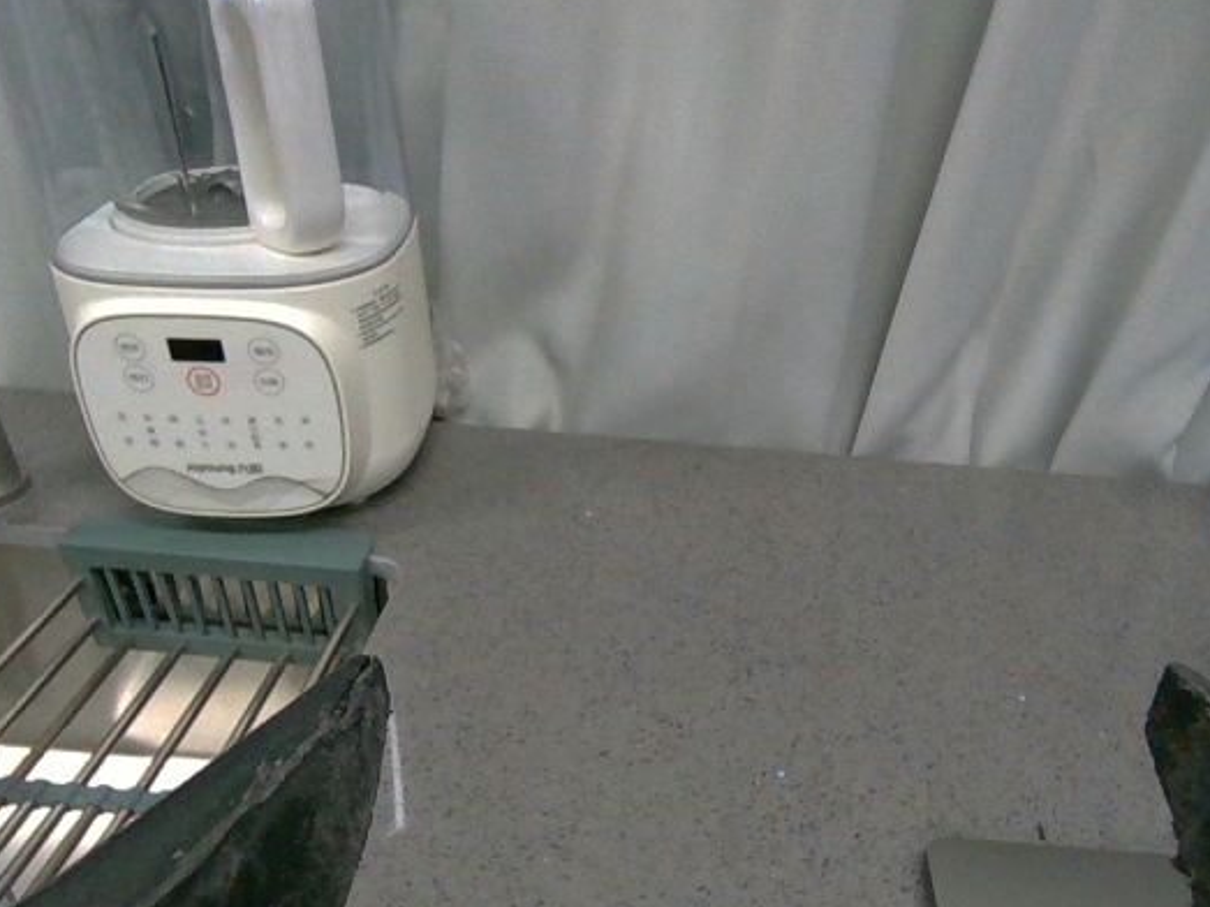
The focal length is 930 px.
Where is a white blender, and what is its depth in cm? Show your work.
Location: (246, 299)
Opposite edges: (53, 245), (399, 196)
Size in the image = sqrt((399 - 53)^2 + (245 - 196)^2) = 349 px
Actual size ≈ 20.0 cm
Depth = focal length * actual size / size in the image = 930 * 20.0 / 349 = 53.3 cm
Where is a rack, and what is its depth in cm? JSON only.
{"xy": [107, 702], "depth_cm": 56.4}
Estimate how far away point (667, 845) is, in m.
0.41
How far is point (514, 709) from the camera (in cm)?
47.8
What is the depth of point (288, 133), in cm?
47.9
